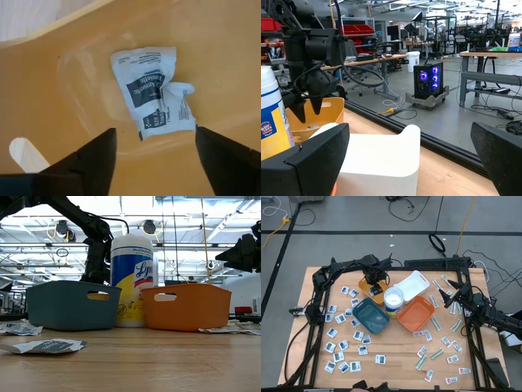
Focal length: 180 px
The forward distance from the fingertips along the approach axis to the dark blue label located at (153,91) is 38 mm.
